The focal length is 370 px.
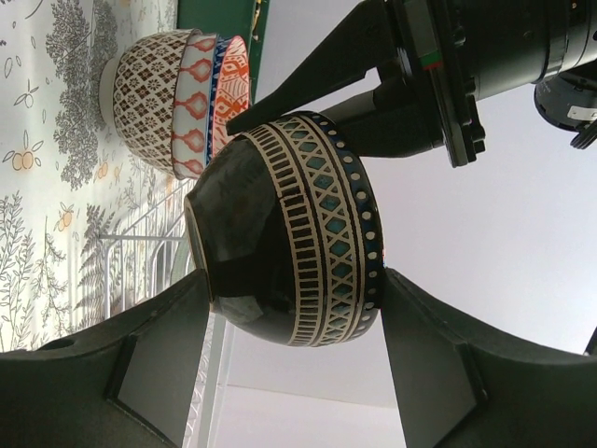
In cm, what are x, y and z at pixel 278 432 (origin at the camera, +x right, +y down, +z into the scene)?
(-4.4, 44.0, 78.3)

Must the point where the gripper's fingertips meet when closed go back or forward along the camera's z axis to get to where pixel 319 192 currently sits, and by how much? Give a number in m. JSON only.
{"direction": "back", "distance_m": 0.019}

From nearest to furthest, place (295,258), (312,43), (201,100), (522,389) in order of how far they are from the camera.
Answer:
(522,389) → (295,258) → (201,100) → (312,43)

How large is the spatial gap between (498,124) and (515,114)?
0.035 m

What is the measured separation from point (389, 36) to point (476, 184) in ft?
2.232

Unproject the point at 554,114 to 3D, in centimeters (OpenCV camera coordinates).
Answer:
(15.5, -6.9, 22.0)

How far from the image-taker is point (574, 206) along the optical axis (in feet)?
2.457

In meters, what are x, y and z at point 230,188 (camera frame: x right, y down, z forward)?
(-0.026, -0.015, 0.138)

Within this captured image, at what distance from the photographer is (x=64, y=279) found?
260mm

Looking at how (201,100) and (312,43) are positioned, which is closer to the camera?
(201,100)

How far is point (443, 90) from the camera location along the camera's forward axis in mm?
139

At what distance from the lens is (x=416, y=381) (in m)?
0.100

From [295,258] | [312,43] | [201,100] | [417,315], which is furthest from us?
[312,43]

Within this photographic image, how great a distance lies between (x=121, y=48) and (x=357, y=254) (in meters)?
0.269

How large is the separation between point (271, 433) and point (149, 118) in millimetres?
740

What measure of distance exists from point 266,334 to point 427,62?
0.120 m

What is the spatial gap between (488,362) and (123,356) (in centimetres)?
7.0

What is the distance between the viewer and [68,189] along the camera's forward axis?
24.5 cm

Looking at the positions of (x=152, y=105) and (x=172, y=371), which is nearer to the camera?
(x=172, y=371)

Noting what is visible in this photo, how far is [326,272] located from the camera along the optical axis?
0.419 feet

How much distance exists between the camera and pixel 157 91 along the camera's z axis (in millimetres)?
239

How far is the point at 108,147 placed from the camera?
0.295m

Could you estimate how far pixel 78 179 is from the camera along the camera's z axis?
10.10 inches

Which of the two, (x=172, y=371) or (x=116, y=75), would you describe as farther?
(x=116, y=75)

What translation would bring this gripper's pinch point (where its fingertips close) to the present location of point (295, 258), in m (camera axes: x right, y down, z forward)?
(0.000, -0.009, -0.022)

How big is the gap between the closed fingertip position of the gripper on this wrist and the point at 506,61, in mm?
124

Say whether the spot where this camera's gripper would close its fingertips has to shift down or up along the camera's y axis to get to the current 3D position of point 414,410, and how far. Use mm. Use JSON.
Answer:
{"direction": "down", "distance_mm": 32}
